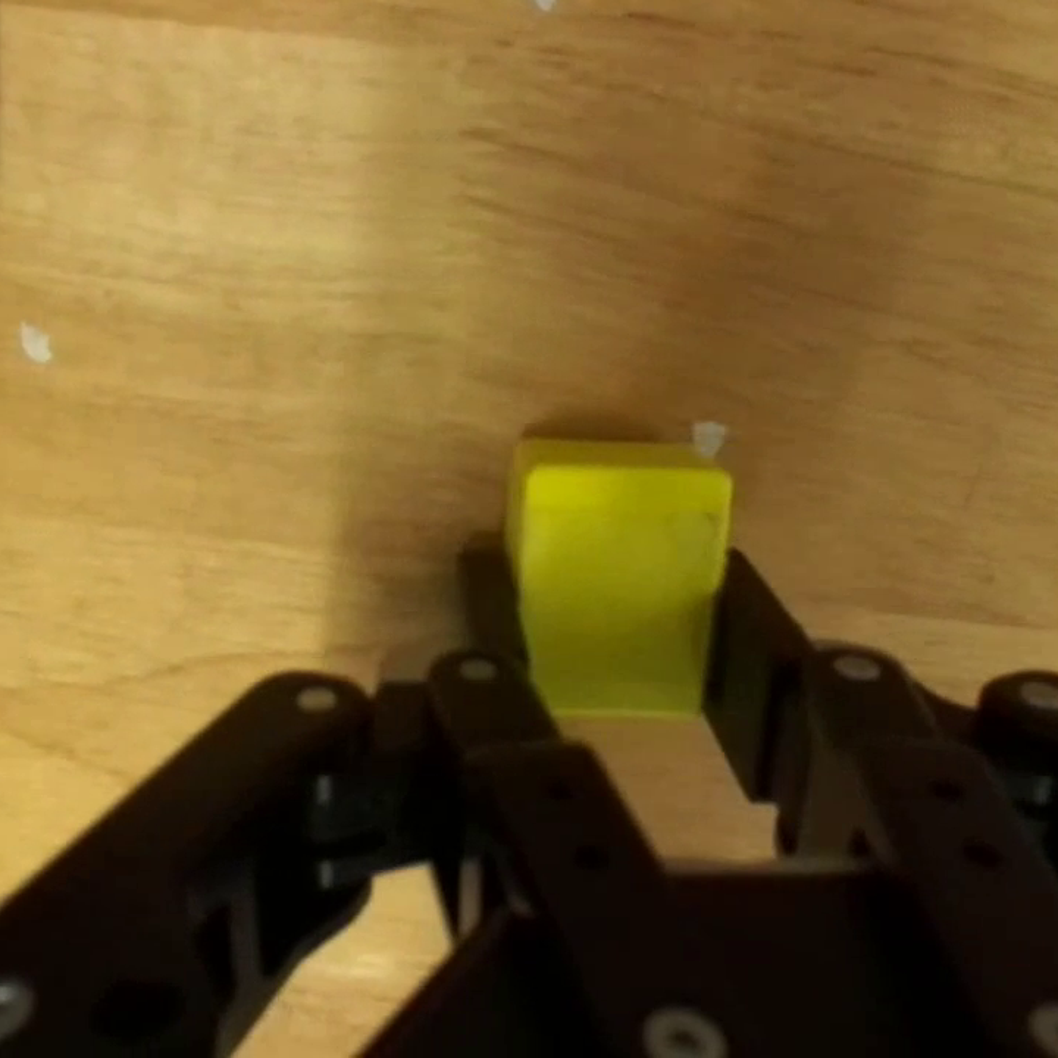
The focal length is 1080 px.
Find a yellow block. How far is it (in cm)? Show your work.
Position in the image: (617, 526)
Edge pixels: (612, 713), (621, 443)
Span in pixels = sqrt((621 - 612)^2 + (713 - 443)^2) = 270 px
Real span: about 3.9 cm
Depth = focal length * real span / span in pixels = 1080 * 3.9 / 270 = 15.6 cm
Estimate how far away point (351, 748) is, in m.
0.115
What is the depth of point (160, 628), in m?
0.182
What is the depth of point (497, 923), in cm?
8.8
